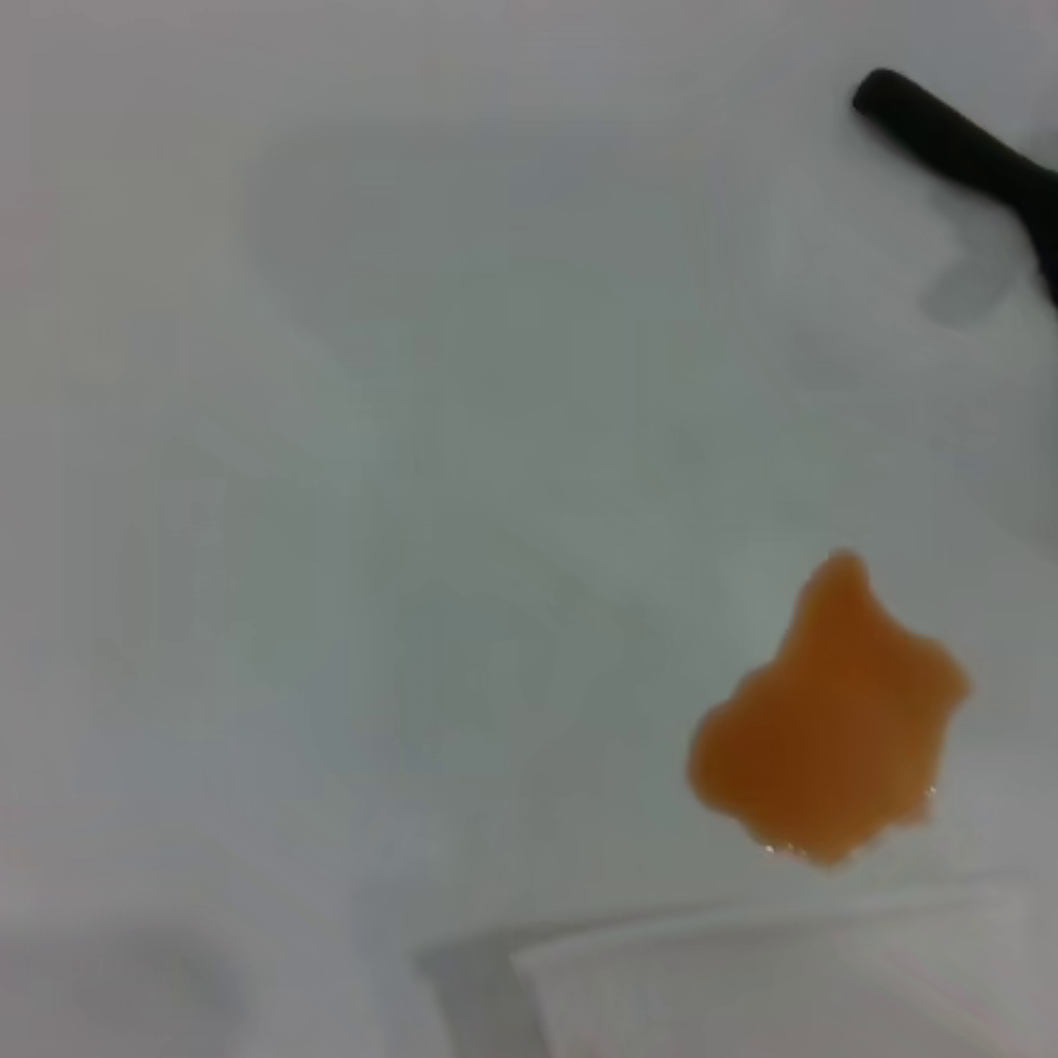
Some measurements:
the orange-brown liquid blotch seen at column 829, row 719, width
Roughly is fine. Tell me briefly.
Probably around 4 cm.
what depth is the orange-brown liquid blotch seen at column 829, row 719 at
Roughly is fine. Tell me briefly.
28 cm or so.
